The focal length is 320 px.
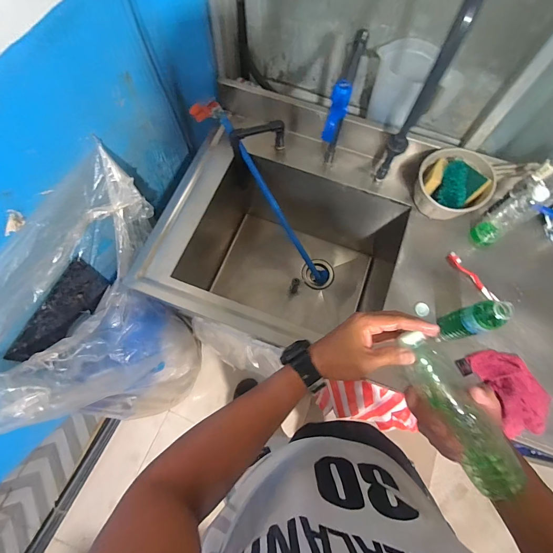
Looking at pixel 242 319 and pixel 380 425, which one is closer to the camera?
pixel 242 319

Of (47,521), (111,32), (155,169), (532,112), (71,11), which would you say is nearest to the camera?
(71,11)

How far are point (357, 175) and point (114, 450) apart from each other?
1500mm

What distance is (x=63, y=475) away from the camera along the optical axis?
134.2cm

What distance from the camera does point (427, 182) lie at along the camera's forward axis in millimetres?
796

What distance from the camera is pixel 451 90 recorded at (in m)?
0.75

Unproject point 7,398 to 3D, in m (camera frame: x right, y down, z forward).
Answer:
(-0.552, 0.250, 0.662)

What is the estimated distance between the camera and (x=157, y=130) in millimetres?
956

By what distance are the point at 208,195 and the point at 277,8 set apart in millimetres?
491

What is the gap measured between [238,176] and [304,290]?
451mm

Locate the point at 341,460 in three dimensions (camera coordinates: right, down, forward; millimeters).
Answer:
(88, 247, 433)

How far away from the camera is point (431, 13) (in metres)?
0.69

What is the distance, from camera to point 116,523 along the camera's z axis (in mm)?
299

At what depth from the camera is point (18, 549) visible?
1287 millimetres

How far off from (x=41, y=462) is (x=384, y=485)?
61.26 inches

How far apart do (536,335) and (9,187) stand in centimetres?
119.8

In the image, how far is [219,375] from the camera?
1.55 metres

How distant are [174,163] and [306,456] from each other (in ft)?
3.27

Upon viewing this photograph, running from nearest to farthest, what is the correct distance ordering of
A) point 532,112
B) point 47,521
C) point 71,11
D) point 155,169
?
1. point 71,11
2. point 532,112
3. point 155,169
4. point 47,521

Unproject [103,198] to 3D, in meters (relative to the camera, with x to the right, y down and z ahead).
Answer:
(-0.438, -0.198, 0.817)

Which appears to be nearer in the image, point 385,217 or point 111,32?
point 111,32

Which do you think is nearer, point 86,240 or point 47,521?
point 86,240

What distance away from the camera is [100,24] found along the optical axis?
0.67 m
